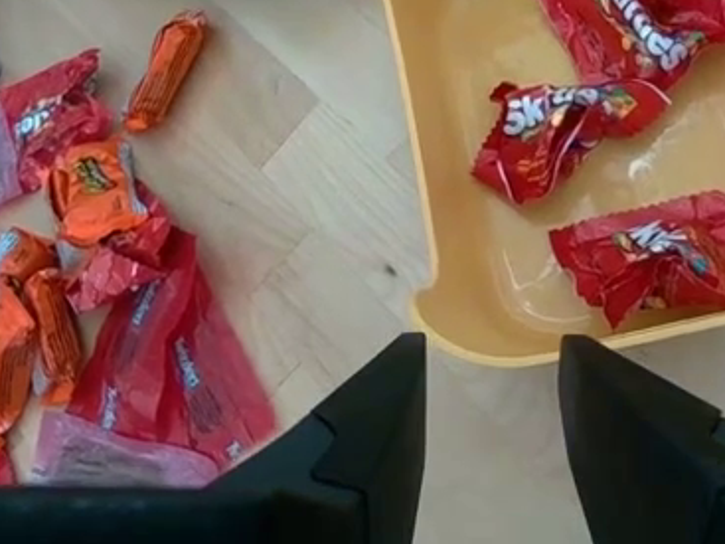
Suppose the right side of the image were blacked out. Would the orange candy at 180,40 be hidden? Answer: no
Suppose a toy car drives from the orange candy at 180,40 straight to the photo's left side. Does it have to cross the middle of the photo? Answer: no
